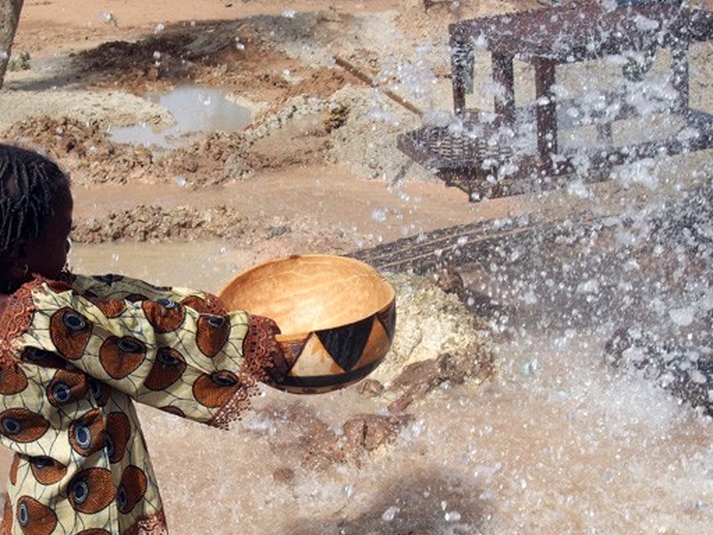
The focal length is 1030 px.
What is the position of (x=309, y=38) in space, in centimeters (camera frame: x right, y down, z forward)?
(-59, -287, 1310)

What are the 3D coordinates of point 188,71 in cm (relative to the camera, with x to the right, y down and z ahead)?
(-199, -232, 1228)

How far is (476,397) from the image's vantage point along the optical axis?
4.50 meters

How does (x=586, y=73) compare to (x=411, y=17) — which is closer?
(x=586, y=73)

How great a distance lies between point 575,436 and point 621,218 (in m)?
1.94

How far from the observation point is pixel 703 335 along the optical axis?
15.7 feet

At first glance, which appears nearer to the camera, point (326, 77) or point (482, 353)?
point (482, 353)

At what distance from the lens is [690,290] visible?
5076mm

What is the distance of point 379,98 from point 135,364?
6.96 metres

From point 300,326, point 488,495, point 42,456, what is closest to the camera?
point 42,456

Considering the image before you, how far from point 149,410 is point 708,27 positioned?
339 centimetres

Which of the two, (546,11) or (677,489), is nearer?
(677,489)

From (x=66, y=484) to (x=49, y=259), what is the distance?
1.58 feet

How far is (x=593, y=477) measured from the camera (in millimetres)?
3929

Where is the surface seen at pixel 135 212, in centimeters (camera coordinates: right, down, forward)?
(-145, -36, 675)

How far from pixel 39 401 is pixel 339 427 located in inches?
92.5

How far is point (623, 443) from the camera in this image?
13.6 feet

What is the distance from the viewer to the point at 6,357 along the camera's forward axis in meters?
2.03

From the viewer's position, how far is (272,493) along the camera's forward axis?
12.6ft

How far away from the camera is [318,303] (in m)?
2.81

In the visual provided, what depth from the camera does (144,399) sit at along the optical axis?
7.32ft

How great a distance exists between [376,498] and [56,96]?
325 inches

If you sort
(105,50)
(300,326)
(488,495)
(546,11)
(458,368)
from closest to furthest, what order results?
1. (300,326)
2. (488,495)
3. (458,368)
4. (546,11)
5. (105,50)
